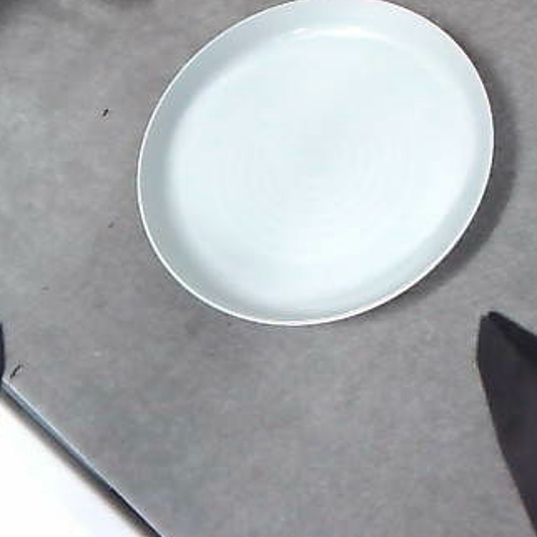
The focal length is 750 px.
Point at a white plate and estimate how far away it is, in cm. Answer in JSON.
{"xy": [318, 152], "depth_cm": 39.3}
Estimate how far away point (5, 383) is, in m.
0.401
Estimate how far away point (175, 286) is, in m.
0.391
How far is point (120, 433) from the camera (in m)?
0.366
